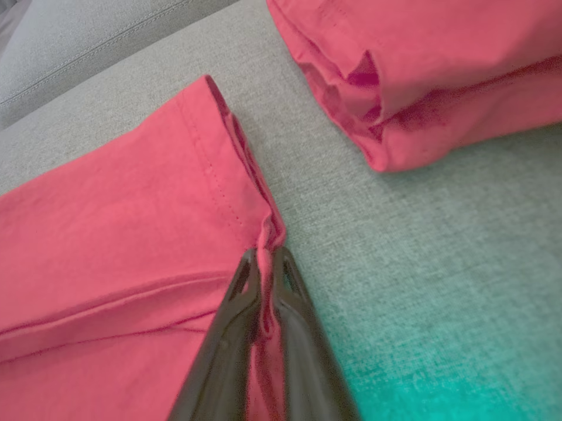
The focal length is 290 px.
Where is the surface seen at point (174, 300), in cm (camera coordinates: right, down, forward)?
(-3.6, 3.1, 9.3)

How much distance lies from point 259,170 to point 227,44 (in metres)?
0.12

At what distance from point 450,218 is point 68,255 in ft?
0.46

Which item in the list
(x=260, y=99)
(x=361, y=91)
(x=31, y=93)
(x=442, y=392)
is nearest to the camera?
(x=442, y=392)

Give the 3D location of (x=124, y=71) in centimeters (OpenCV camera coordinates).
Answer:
(-11.9, -10.7, 22.0)

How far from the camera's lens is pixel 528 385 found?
0.224ft

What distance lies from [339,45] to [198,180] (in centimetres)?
7.3

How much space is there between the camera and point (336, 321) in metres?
0.09

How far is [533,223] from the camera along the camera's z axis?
8.7cm

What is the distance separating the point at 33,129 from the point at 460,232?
0.911 ft

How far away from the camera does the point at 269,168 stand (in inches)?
4.71

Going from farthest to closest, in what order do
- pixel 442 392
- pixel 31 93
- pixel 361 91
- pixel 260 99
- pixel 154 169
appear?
1. pixel 31 93
2. pixel 260 99
3. pixel 154 169
4. pixel 361 91
5. pixel 442 392

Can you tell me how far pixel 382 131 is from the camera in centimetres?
9.9

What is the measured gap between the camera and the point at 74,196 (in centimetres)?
12.5

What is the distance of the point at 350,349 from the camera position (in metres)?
0.08

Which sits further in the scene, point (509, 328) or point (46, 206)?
point (46, 206)

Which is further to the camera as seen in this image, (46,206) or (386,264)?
(46,206)

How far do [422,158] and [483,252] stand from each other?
33 millimetres

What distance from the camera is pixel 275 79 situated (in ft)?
0.49

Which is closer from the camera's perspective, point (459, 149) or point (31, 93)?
point (459, 149)

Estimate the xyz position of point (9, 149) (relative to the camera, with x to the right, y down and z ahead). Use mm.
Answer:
(-202, -46, 201)

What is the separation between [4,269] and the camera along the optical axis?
114 millimetres
